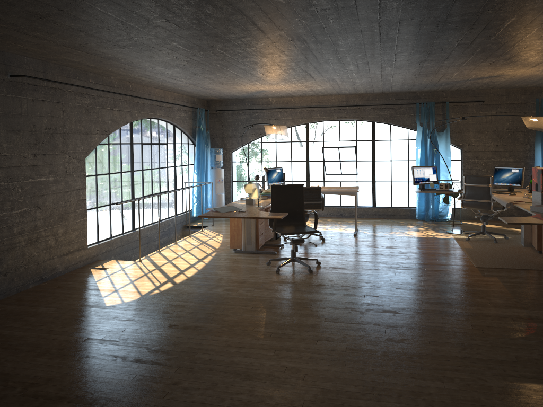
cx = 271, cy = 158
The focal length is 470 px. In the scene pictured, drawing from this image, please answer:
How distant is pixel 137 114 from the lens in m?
7.34

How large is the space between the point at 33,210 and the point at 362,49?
3989 millimetres

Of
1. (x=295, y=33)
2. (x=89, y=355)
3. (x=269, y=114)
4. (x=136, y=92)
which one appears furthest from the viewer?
(x=269, y=114)

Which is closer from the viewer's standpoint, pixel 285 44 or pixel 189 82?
pixel 285 44

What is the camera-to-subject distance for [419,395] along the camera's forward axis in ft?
9.20

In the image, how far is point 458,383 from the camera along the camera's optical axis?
2.93 metres

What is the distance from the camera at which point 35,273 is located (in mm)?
5179

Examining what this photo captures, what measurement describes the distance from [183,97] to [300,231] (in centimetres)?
451

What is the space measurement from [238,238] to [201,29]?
11.4 feet

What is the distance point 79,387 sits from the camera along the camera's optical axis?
2961mm

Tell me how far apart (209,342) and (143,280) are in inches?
76.7

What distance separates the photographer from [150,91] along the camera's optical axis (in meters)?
7.77

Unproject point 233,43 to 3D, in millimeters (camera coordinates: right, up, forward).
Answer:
(-369, 1120, 4561)

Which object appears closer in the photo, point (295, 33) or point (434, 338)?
point (434, 338)

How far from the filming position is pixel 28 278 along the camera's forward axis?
200 inches

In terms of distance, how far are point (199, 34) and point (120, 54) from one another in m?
1.30

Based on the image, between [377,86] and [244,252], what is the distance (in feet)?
12.3

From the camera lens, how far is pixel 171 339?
3671 mm

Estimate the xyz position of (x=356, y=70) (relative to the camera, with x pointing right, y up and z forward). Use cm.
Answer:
(115, 119, 635)

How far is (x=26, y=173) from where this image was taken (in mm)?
5070

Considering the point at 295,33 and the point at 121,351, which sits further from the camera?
the point at 295,33

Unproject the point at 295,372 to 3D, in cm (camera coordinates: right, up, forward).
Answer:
(16, -143, 312)

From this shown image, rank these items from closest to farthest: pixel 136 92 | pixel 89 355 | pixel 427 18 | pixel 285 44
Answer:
pixel 89 355, pixel 427 18, pixel 285 44, pixel 136 92
